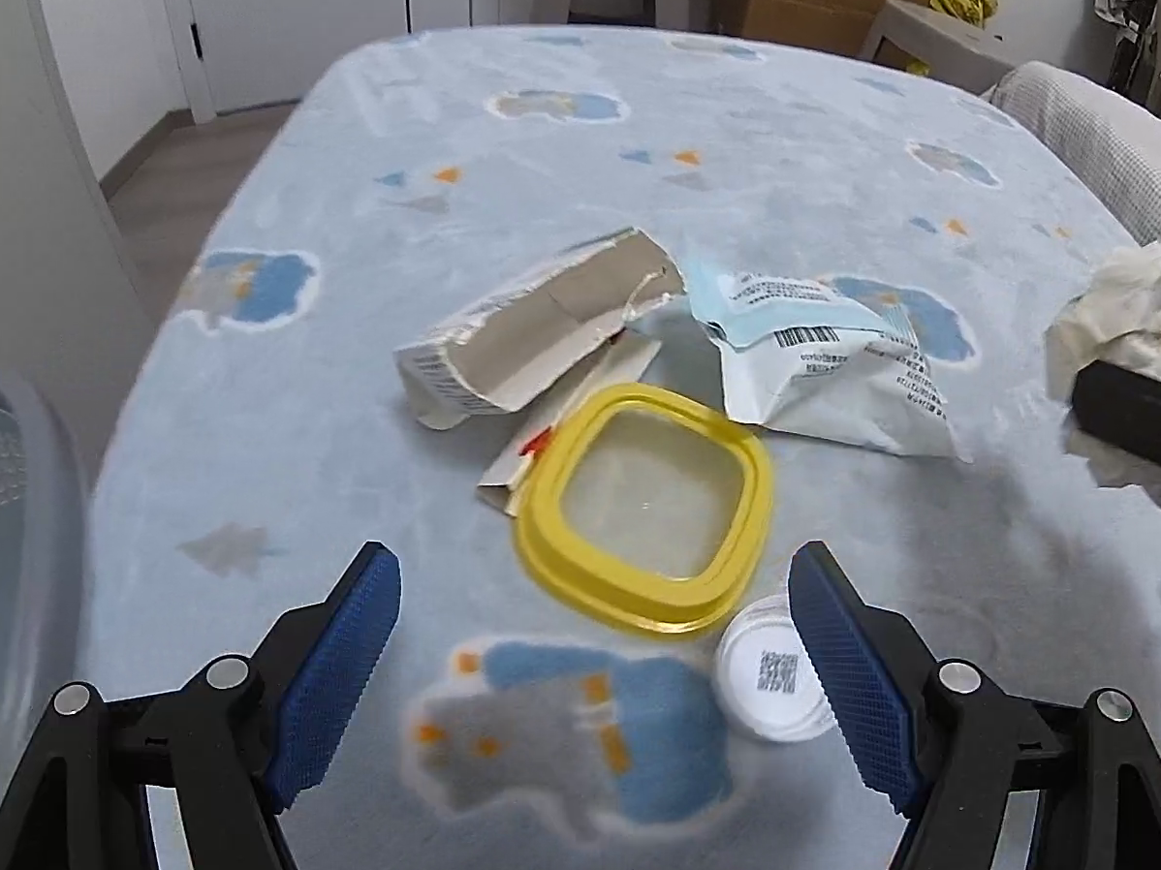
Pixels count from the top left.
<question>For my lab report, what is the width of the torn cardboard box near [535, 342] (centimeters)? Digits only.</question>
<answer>2.8</answer>
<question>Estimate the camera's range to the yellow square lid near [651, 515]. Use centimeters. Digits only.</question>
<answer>17.5</answer>
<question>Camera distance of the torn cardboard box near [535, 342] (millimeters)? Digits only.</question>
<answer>159</answer>
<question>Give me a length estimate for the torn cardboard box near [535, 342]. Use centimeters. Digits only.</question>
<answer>9.4</answer>
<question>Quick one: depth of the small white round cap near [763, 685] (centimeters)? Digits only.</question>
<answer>14.3</answer>
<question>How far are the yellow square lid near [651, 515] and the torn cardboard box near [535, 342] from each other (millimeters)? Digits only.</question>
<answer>61</answer>
